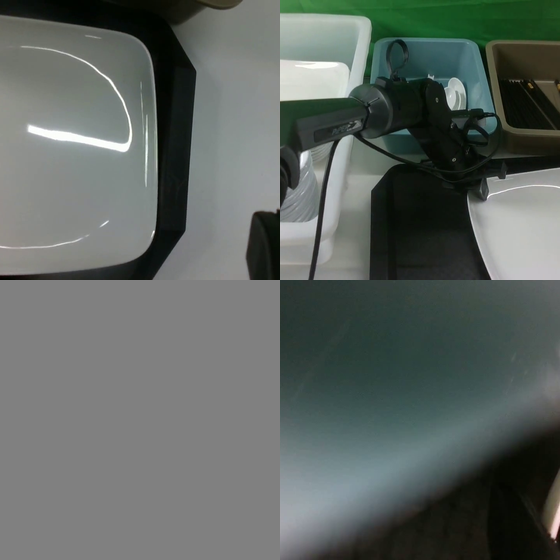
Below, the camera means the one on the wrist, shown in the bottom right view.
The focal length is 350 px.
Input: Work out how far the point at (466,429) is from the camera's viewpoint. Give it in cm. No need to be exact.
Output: 12 centimetres
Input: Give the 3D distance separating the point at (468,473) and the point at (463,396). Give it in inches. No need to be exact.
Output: 1 inch
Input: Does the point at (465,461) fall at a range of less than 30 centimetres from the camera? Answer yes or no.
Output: yes
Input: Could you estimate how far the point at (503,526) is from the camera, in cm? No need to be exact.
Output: 10 centimetres
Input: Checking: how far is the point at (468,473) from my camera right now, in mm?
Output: 121 millimetres
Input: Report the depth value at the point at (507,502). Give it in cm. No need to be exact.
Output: 10 centimetres
